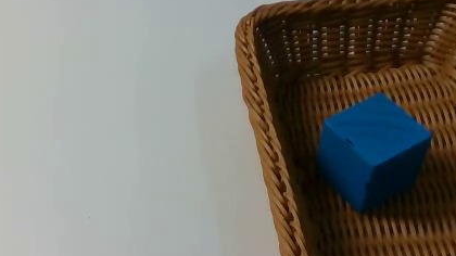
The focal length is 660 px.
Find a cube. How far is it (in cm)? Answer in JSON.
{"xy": [372, 150], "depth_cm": 43.3}
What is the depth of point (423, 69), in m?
0.555
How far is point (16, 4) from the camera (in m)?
0.702
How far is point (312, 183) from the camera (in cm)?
48.8
